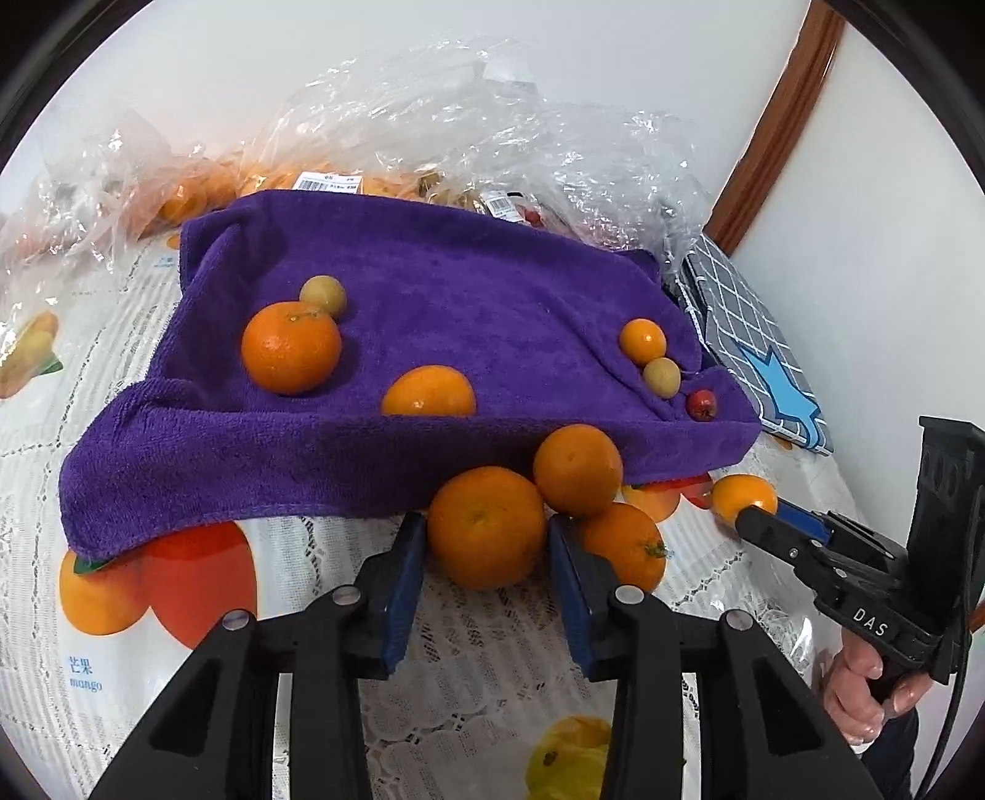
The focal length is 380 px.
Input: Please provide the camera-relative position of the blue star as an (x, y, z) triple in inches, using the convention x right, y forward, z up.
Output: (13.4, 12.5, 0.9)
